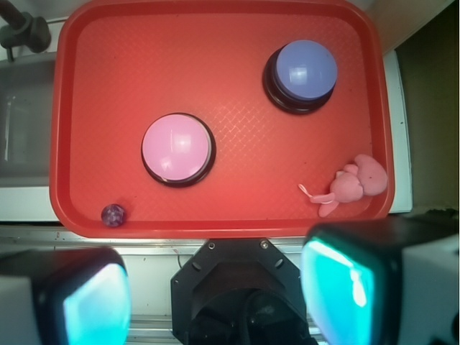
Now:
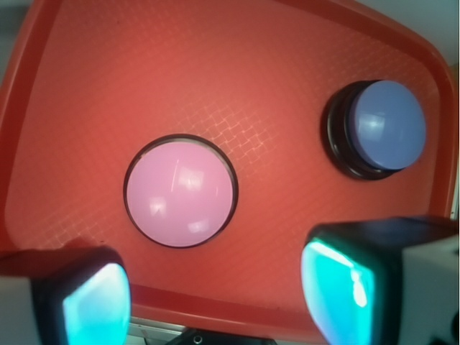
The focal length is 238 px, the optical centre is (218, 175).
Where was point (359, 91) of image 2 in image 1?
[277, 54]
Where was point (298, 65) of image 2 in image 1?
[237, 50]
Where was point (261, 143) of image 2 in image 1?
[224, 107]
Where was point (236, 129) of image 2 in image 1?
[205, 103]
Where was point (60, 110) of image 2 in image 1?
[92, 120]
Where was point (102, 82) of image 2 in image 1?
[114, 96]
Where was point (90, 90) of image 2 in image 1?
[108, 103]
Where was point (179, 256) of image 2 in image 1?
[188, 195]
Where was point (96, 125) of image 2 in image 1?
[117, 124]
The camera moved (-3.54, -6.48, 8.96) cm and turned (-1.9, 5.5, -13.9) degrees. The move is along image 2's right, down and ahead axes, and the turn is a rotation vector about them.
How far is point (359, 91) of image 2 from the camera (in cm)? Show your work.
Match in image 1: (277, 54)
Lens distortion: too large to triangulate
Depth by eye ~ 18.0 cm
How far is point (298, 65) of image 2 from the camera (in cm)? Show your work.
Match in image 1: (237, 50)
Lens distortion: small
Corrected for the turn = (237, 50) rotated by (1.9, -5.5, 13.9) degrees = (245, 47)
Shift in x = 245 - 298 = -53 px
Pixels from centre = 245 - 218 = 27 px
Depth = (focal length * move right - pixels from centre * move ahead) / shift = (238 * (-3.54) - 27 * 8.96) / (-53) = (-842.52 - 241.92) / (-53) = -1084.44 / (-53) = 20.5 cm
